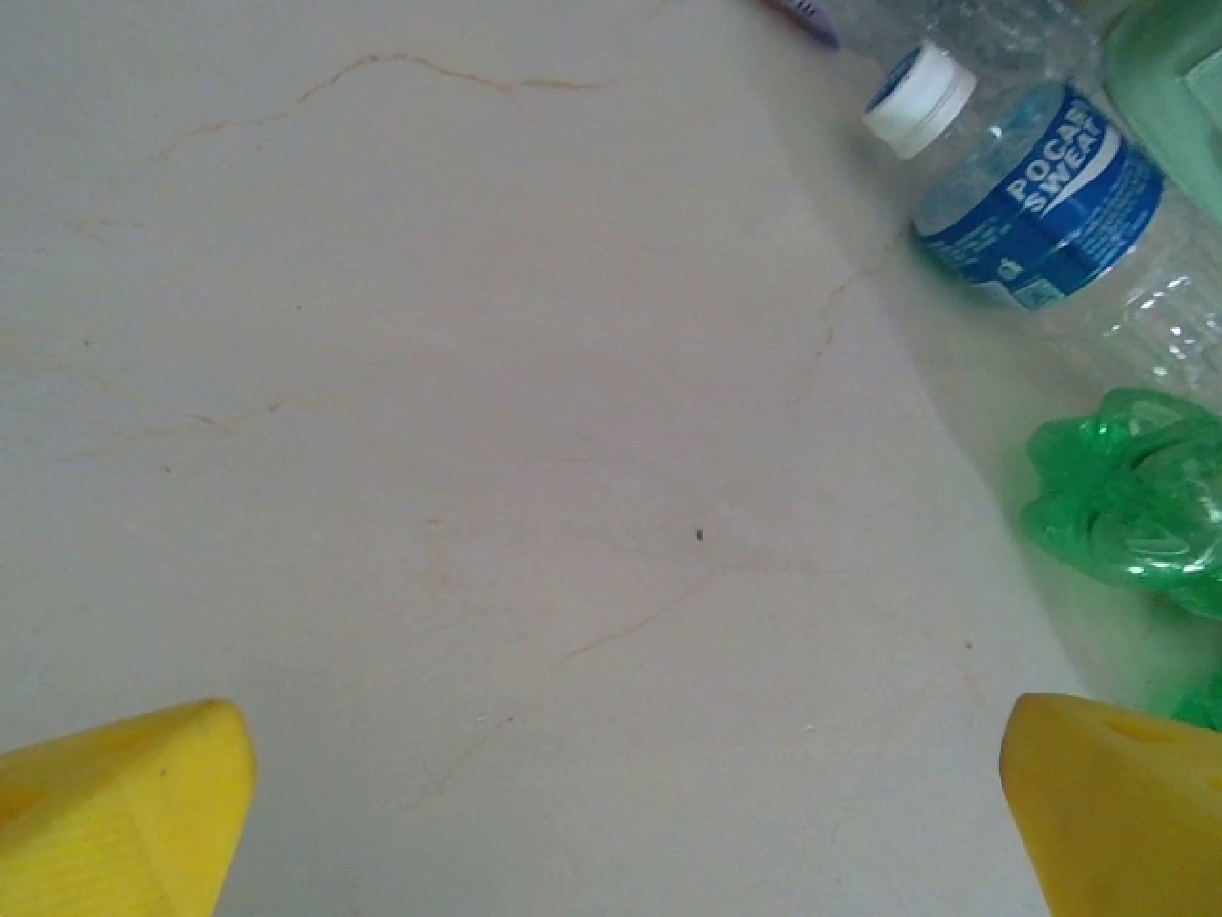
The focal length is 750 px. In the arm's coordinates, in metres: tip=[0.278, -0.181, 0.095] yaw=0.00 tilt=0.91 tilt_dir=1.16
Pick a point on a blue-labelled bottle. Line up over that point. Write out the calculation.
Blue-labelled bottle: at (1041, 205)
Going straight down, the gripper lands at: (459, 739)
Gap right in the picture ≈ 0.159 m
Gap up in the picture ≈ 0.153 m
Picture right, in the arm's axes = (cos(yaw), sin(yaw)) = (cos(0.00), sin(0.00)) = (1.000, 0.000)
Picture up, in the arm's axes = (-sin(yaw), cos(yaw)) = (0.000, 1.000)
Move = gap right × picture right + gap up × picture up = 0.159 × (1.000, 0.000) + 0.153 × (0.000, 1.000) = (0.159, 0.153) m
New position = tip + move = (0.278, -0.181) + (0.159, 0.153) = (0.437, -0.028) m
Length of the move = √(0.159² + 0.153²) = 0.221 m
Lined up already (within 0.02 m)? 0.221 ≥ 0.02, so no
